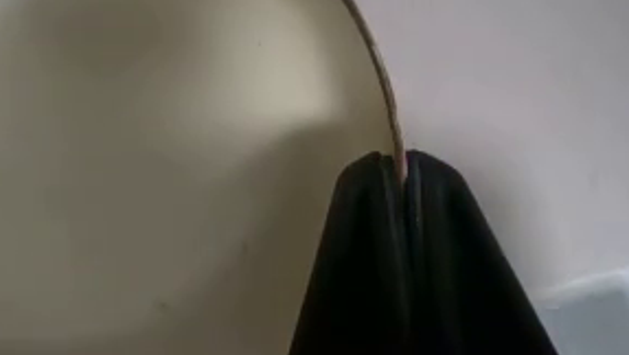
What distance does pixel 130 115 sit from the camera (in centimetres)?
17.0

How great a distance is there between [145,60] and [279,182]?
0.139 feet

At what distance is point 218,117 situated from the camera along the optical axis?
166 millimetres

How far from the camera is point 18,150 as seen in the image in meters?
0.174

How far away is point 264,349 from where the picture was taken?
0.163m

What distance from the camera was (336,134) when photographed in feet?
0.509

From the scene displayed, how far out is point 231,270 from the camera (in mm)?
167

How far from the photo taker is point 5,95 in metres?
0.174

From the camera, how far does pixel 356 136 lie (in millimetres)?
151

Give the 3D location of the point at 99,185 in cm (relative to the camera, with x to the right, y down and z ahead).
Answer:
(-5.1, 0.2, 17.2)

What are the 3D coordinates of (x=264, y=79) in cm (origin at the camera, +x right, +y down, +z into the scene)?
(-1.1, -2.2, 16.2)

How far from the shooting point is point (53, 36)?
0.171 meters

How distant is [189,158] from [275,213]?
2.4 centimetres

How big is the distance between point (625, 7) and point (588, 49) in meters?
0.013

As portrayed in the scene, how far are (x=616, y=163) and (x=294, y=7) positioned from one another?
8.1cm

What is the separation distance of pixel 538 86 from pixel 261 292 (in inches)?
3.15

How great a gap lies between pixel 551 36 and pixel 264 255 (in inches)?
3.31

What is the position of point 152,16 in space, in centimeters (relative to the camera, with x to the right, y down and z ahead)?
(-3.7, -3.7, 16.6)
